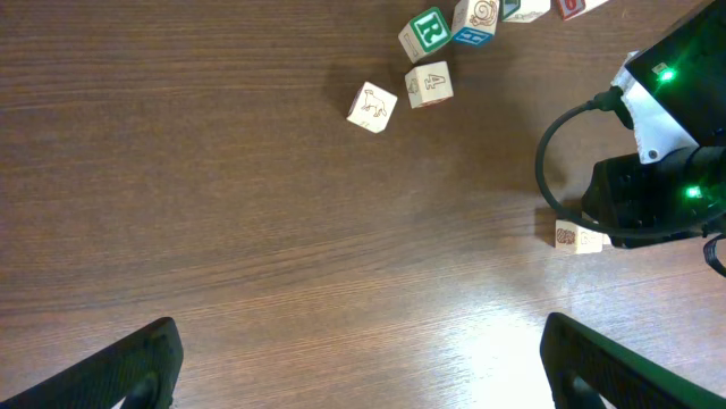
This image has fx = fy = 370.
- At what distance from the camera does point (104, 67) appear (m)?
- I'd say 0.288 m.
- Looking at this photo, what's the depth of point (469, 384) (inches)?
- That's 14.6 in.
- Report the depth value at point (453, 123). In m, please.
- 0.351 m.
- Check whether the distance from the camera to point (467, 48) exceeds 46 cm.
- No
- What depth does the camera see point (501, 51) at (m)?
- 0.357 m, roughly.
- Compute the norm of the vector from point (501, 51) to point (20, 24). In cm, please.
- I'd say 40.2 cm.
